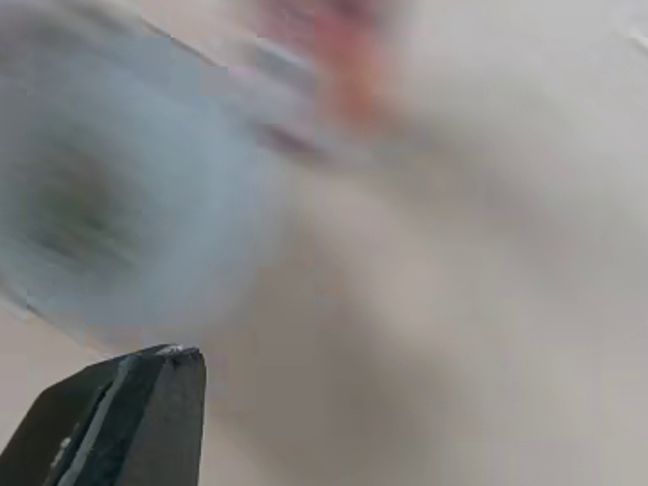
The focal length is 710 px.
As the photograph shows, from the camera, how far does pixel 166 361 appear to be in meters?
0.084

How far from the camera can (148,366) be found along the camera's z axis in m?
0.081

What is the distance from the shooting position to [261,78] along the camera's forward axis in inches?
12.85

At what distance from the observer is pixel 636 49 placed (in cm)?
44.6

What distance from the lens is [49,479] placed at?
62 mm

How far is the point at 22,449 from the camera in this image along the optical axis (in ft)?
0.218

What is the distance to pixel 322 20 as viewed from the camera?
11.66 inches

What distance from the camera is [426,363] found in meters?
0.255
